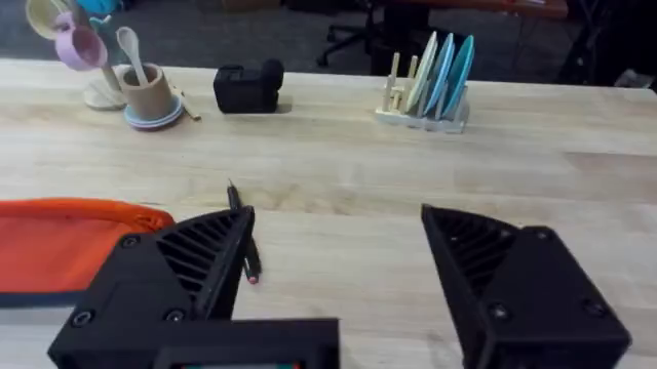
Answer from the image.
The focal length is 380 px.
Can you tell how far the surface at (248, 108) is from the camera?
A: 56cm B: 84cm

A

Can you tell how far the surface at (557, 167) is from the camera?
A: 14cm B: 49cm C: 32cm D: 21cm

B

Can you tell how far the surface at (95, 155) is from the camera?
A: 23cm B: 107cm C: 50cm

C

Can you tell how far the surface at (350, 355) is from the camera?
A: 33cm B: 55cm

A

